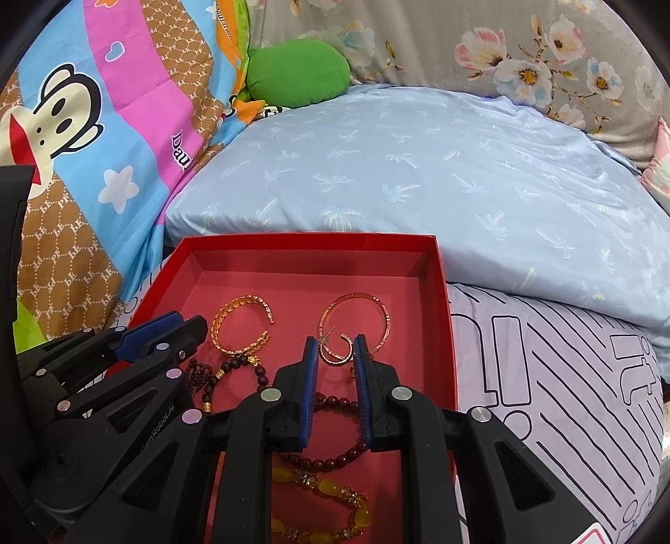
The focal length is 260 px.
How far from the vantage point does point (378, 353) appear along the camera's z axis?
18.3 centimetres

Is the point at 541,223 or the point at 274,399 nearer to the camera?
the point at 274,399

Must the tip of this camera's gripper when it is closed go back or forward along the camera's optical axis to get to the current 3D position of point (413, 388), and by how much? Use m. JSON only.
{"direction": "forward", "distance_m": 0.033}

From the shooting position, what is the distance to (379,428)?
0.219 feet

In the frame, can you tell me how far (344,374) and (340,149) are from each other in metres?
0.320

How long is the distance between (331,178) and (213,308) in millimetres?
195

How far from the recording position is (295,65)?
575mm

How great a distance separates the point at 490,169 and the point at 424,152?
0.324ft

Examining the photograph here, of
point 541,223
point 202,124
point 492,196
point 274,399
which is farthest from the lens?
point 202,124

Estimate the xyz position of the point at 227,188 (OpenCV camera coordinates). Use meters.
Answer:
(-0.145, -0.124, 0.310)

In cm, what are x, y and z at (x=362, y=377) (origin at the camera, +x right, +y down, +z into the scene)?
(1.0, 3.5, 9.0)

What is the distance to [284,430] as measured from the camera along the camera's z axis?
66 millimetres

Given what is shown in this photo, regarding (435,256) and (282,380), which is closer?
(282,380)

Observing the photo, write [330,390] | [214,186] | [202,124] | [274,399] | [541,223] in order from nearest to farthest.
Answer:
[274,399]
[330,390]
[541,223]
[214,186]
[202,124]

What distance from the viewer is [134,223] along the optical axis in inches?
10.49

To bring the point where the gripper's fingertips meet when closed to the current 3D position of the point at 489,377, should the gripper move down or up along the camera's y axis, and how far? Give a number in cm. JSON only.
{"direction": "down", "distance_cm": 3.3}

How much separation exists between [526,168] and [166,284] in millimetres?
500

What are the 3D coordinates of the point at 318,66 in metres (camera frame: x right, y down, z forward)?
(-0.053, -0.673, 0.603)

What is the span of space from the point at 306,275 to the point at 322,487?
178mm

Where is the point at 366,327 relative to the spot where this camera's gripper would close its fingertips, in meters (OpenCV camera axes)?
(0.022, -0.001, 0.070)

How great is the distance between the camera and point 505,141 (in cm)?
37.4

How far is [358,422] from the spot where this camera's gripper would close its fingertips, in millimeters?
61

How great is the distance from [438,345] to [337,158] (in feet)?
0.920

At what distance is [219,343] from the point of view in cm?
19.9

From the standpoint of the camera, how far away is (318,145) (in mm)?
374

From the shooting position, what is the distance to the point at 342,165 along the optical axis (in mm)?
314

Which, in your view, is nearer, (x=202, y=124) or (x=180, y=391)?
(x=180, y=391)
